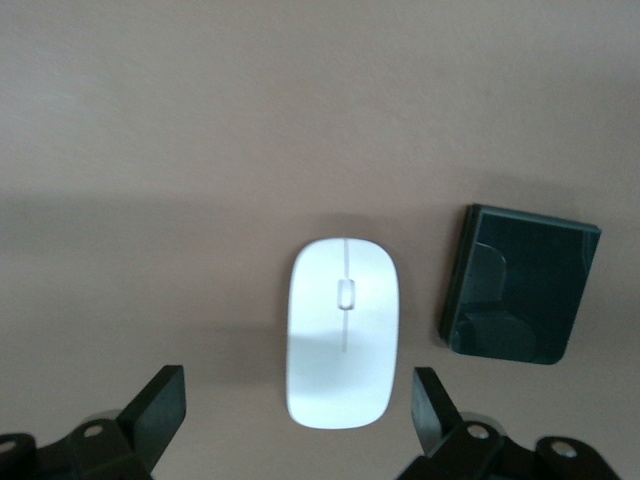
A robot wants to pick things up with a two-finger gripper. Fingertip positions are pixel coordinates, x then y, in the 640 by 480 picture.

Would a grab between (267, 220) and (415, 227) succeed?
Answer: No

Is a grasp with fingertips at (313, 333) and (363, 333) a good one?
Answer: No

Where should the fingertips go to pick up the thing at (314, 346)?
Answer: [[267, 332], [407, 332]]

